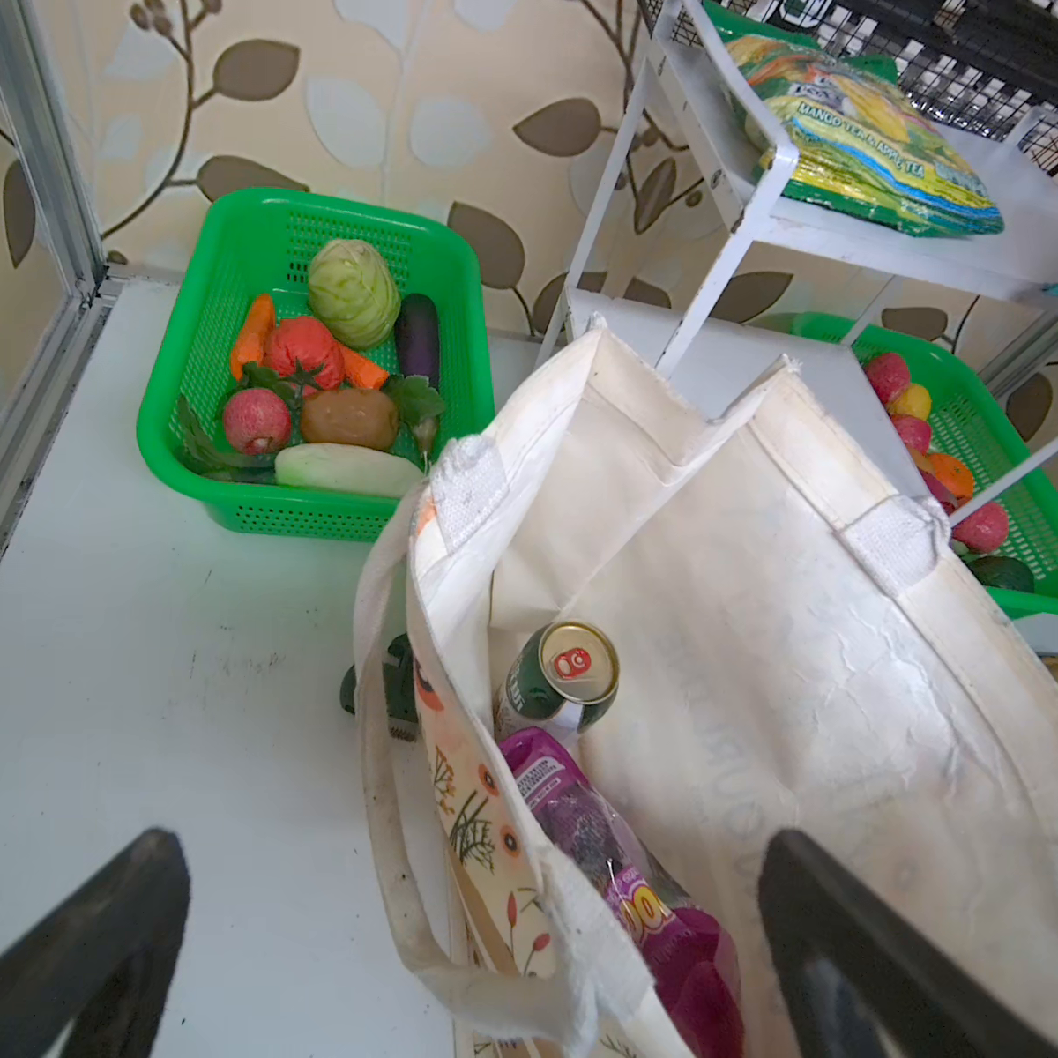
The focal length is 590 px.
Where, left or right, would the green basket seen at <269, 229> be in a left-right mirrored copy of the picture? right
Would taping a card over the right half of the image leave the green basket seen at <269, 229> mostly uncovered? yes
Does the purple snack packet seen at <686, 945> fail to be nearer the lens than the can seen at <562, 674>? no
